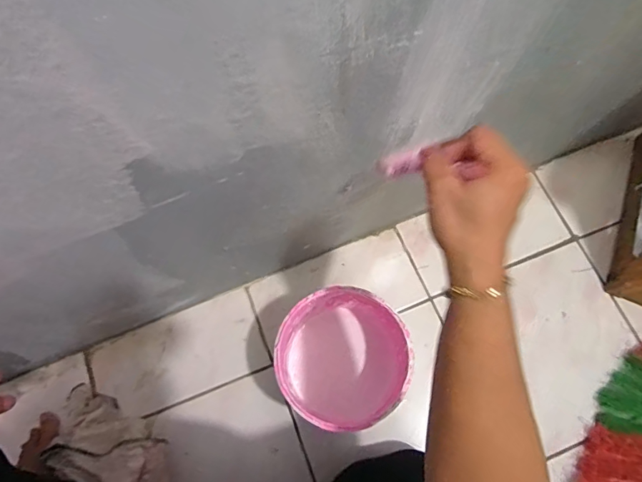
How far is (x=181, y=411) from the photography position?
69.5 cm

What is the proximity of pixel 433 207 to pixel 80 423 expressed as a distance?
2.040 ft

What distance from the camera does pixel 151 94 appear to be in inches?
11.86

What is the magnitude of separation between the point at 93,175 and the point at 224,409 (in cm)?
47.5

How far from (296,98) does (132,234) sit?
0.747ft

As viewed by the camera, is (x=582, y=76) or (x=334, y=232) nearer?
(x=582, y=76)

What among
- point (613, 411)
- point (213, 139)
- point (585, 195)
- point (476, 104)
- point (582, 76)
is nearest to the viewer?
point (213, 139)

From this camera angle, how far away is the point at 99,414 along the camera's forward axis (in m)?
0.655

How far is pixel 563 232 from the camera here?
2.538 ft

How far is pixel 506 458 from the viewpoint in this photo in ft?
1.060

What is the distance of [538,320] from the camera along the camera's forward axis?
719 millimetres

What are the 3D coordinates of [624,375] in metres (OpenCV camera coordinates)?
(0.461, 0.204, 0.672)

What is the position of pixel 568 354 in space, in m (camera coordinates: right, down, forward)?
(0.389, 0.178, 0.694)

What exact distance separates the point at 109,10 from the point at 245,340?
578mm

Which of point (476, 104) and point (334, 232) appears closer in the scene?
point (476, 104)

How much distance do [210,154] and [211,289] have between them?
0.366m

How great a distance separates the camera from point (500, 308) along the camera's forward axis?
1.051ft

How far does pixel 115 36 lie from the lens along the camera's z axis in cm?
25.4

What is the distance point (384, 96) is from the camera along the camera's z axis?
1.395 feet

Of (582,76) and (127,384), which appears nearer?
(582,76)

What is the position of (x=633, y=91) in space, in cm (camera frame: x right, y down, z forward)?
(46.6, -22.3, 65.8)

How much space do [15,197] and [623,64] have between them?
0.688m

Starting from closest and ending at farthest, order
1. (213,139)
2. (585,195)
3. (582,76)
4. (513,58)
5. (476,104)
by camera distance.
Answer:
(213,139), (513,58), (476,104), (582,76), (585,195)
